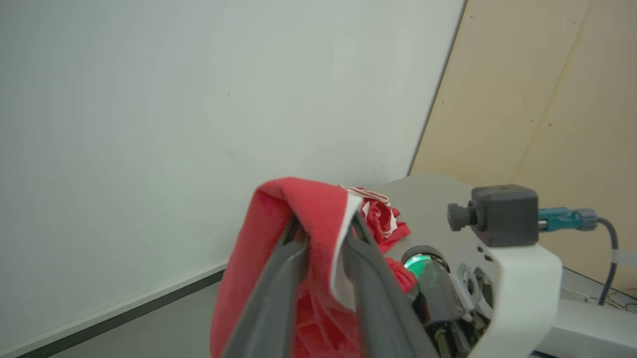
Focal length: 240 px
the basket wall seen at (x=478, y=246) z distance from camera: No basket wall visible.
far object the beige panel seen at (x=544, y=98) vs the surface at (x=211, y=188): The beige panel seen at (x=544, y=98).
the surface at (x=408, y=34) rearward offset from the surface at (x=76, y=34): 71 cm.
